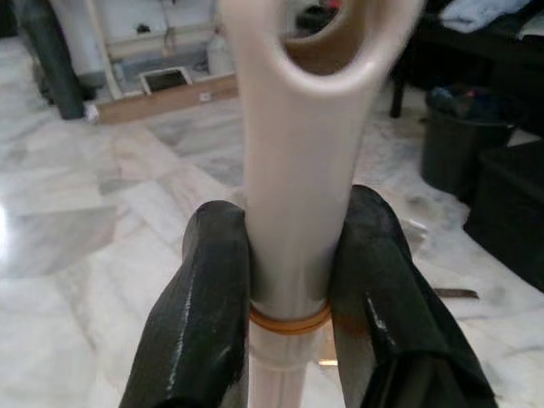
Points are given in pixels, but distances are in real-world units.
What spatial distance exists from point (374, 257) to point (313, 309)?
2.8cm

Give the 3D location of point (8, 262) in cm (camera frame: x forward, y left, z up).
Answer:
(113.2, 76.3, -16.9)

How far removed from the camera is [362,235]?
81 mm

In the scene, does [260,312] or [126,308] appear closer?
[260,312]

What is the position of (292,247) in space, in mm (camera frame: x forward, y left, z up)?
(79, -4, -9)

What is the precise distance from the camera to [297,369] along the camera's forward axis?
0.12 meters

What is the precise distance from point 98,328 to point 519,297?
101.3 centimetres

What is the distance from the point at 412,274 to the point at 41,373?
3.364 ft

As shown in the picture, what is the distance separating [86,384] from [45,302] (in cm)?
28.5

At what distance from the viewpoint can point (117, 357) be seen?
892 mm

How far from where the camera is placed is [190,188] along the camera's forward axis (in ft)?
4.55

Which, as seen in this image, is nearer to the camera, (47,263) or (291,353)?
(291,353)

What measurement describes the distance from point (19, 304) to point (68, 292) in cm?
12.0

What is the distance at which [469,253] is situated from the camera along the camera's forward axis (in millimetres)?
1094

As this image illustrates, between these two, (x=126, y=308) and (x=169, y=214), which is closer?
(x=126, y=308)

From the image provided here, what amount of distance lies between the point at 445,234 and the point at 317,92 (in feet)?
3.96

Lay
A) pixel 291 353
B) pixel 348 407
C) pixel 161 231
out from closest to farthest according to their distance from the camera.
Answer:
pixel 348 407, pixel 291 353, pixel 161 231

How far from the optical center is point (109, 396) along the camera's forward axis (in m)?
0.83

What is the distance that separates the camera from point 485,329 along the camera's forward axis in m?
0.91

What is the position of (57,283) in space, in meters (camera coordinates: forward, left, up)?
(1.061, 0.579, -0.215)

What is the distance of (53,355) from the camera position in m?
0.90

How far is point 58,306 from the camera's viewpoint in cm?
100.1

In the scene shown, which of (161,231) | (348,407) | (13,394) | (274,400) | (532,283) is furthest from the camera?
(161,231)
